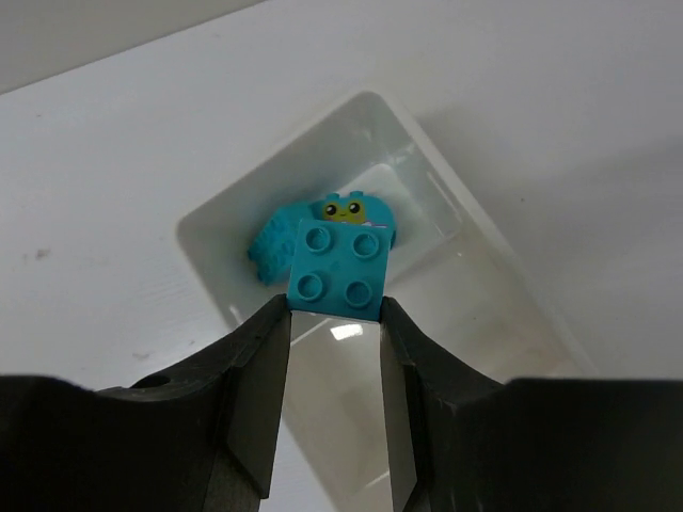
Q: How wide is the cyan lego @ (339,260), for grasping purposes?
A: 1.2 inches
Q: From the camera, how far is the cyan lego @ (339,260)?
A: 5.4 inches
